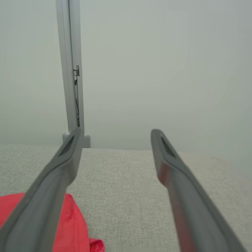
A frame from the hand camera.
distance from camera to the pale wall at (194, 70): 56 centimetres
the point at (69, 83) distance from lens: 58 centimetres
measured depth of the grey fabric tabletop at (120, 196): 27 centimetres
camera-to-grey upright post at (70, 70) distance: 56 centimetres
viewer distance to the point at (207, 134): 67 centimetres
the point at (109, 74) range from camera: 57 centimetres
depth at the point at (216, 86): 58 centimetres
